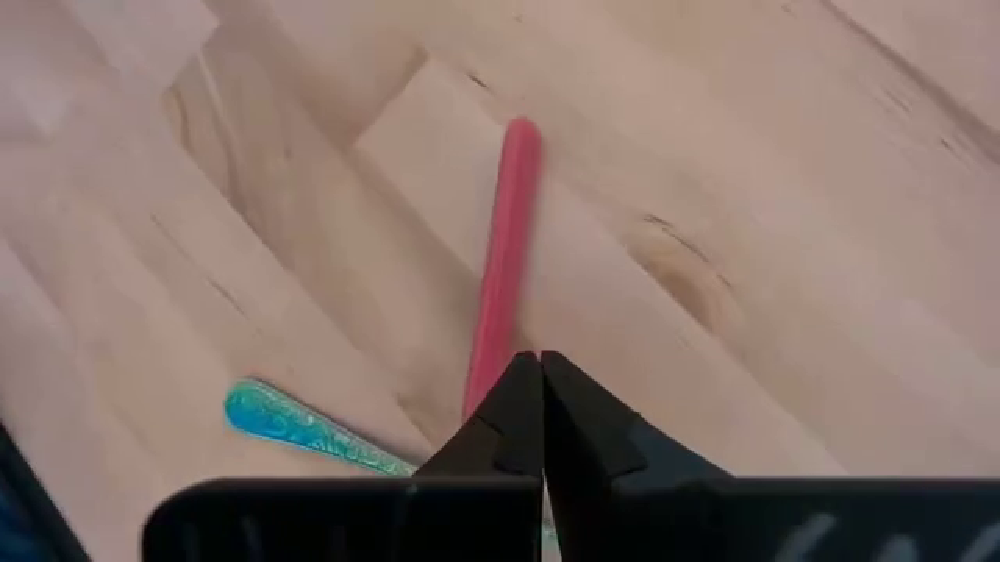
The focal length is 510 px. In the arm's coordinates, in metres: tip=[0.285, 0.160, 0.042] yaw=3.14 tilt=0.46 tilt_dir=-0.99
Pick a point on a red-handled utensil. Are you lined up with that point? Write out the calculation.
Red-handled utensil: at (500, 258)
Where the gripper would land: (574, 346)
Offset right in the image ≈ -0.023 m
Offset up in the image ≈ 0.028 m
Image right, in the arm's axes = (cos(yaw), sin(yaw)) = (cos(3.14), sin(3.14)) = (-1.000, 0.002)
Image up, in the arm's axes = (-sin(yaw), cos(yaw)) = (-0.002, -1.000)
Move = offset right × image right + offset up × image up = -0.023 × (-1.000, 0.002) + 0.028 × (-0.002, -1.000) = (0.023, -0.028) m
Target = tip + move = (0.285, 0.160) + (0.023, -0.028) = (0.308, 0.132) m
Length of the move = √(0.023² + (-0.028)²) = 0.036 m
Lined up (within 0.02 m)? 0.036 ≥ 0.02, so no
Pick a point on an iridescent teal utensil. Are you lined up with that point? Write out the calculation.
Iridescent teal utensil: at (314, 430)
Where the gripper would land: (574, 346)
Offset right in the image ≈ -0.092 m
Offset up in the image ≈ -0.032 m
Image right, in the arm's axes = (cos(yaw), sin(yaw)) = (cos(3.14), sin(3.14)) = (-1.000, 0.002)
Image up, in the arm's axes = (-sin(yaw), cos(yaw)) = (-0.002, -1.000)
Move = offset right × image right + offset up × image up = -0.092 × (-1.000, 0.002) + (-0.032) × (-0.002, -1.000) = (0.092, 0.032) m
Target = tip + move = (0.285, 0.160) + (0.092, 0.032) = (0.377, 0.192) m
Length of the move = √(0.092² + 0.032²) = 0.097 m
Lined up (within 0.02 m)? 0.097 ≥ 0.02, so no
